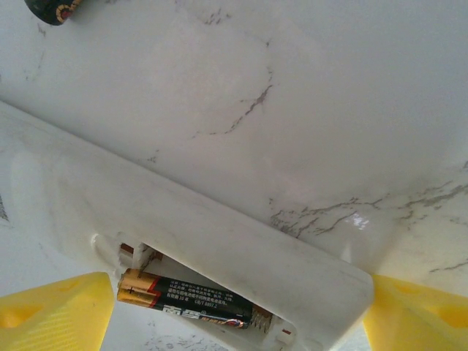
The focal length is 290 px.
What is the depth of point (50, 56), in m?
0.091
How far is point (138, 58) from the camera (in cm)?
8.1
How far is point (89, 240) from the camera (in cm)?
9.3
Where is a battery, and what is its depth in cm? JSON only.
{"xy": [164, 294], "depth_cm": 8.9}
